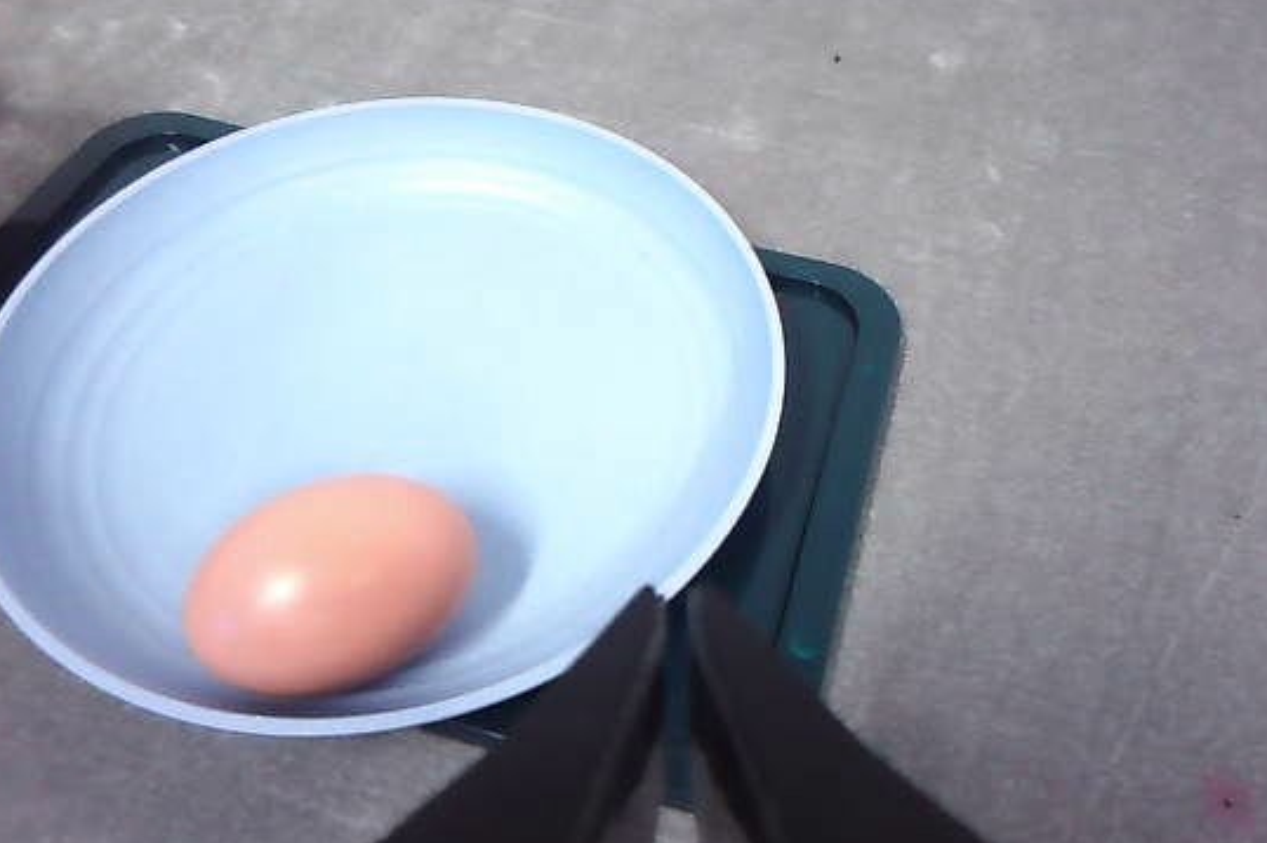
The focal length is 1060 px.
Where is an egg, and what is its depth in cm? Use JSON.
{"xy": [347, 571], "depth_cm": 21.1}
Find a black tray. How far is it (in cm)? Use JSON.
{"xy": [785, 559], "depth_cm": 26.2}
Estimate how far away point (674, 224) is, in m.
0.307
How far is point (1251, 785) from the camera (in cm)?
23.3
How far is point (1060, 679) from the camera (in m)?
0.248
